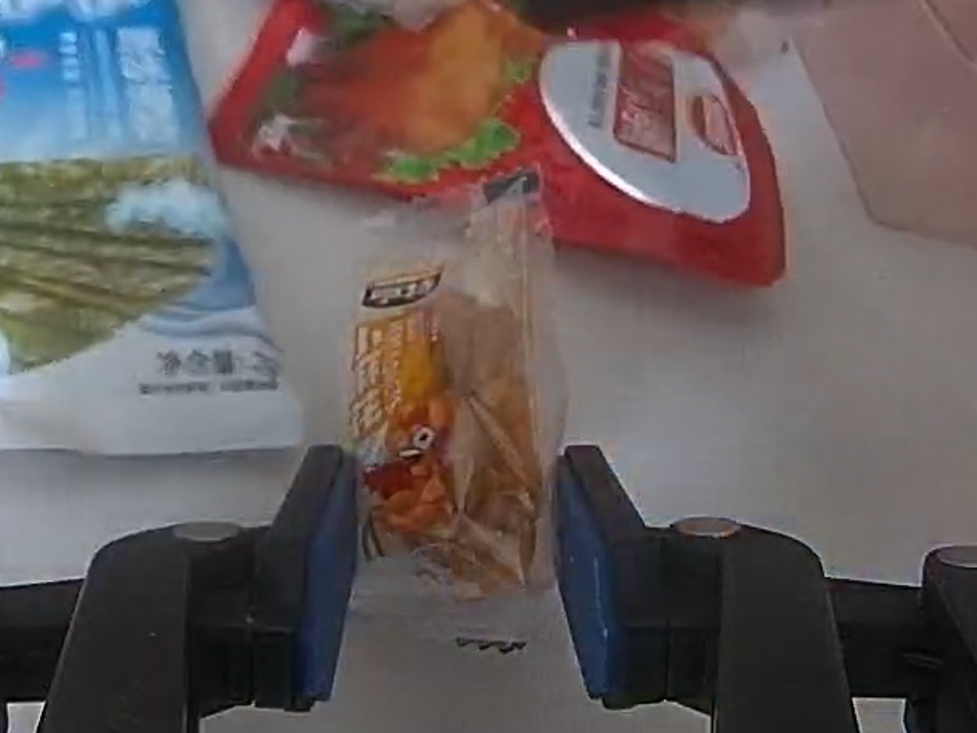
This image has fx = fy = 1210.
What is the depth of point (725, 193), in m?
0.261
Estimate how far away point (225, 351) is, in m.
0.185
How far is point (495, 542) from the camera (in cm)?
14.2
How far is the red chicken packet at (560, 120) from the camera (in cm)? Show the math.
Physical size ≈ 12.4 cm
Opposite edges: (252, 53), (774, 167)
Size in the image = √((774 − 252)² + (167 − 53)²) = 534 px
Depth = focal length × physical size / size in the image = 1210 × 12.4 / 534 = 28.1 cm
